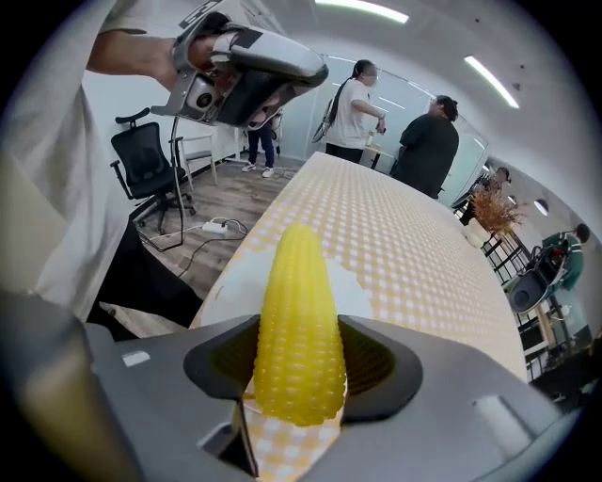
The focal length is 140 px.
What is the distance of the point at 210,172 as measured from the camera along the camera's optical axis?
190.8 cm

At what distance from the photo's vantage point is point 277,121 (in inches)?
65.51

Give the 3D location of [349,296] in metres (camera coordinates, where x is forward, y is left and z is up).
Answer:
(0.138, -0.050, -0.055)

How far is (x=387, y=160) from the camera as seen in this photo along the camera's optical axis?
254.8 cm

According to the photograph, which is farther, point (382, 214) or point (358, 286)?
point (382, 214)

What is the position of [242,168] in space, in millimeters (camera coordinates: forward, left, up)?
(2147, 994, 1279)

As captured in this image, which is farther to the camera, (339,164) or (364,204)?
(339,164)

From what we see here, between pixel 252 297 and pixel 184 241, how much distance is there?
1311mm

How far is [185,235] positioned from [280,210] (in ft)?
4.249

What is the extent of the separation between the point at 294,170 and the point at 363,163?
150.3cm

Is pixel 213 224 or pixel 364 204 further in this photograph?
pixel 213 224

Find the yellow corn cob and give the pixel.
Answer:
[300, 321]

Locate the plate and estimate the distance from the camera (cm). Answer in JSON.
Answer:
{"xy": [228, 285], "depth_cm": 12.3}

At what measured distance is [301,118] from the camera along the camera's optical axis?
2.311m

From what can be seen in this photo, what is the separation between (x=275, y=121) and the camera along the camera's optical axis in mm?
1639

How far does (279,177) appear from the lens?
2.082 metres

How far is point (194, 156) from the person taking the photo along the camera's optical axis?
126.1 cm

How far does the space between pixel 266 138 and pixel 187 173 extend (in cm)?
121.3

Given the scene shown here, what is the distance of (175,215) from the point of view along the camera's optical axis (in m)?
1.193
